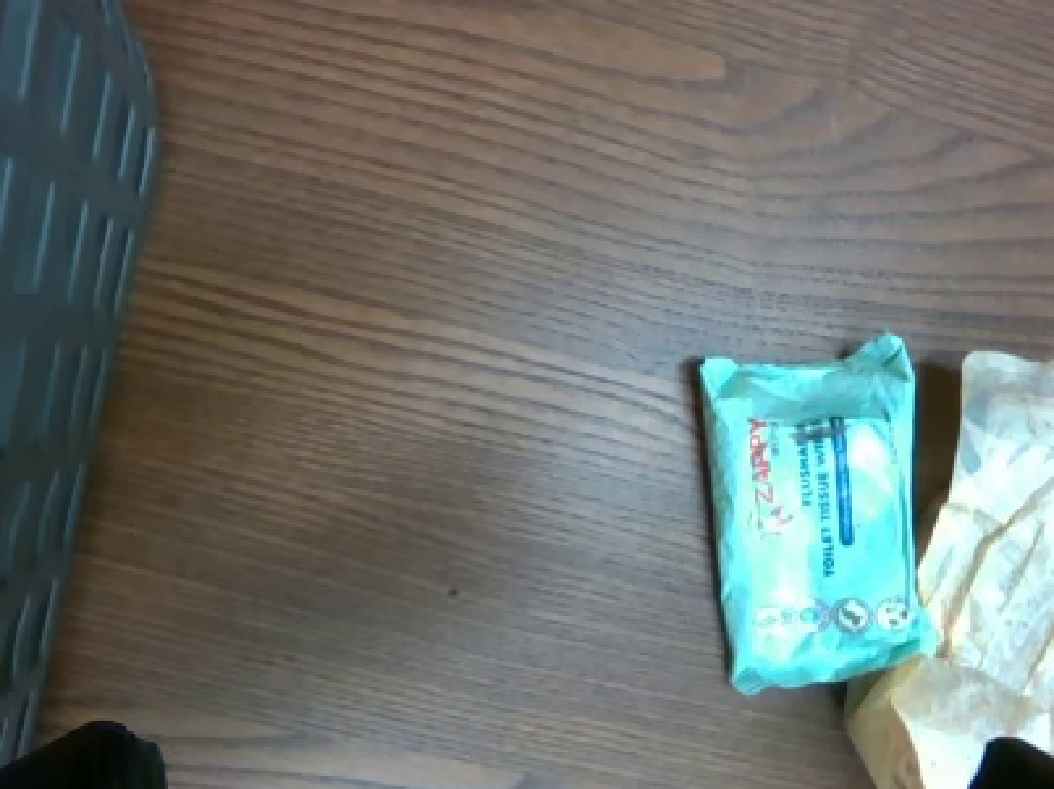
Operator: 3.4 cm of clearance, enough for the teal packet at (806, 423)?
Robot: No
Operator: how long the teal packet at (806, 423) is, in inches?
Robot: Roughly 4.7 in.
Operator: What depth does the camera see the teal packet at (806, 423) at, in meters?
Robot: The teal packet at (806, 423) sits about 0.306 m away.
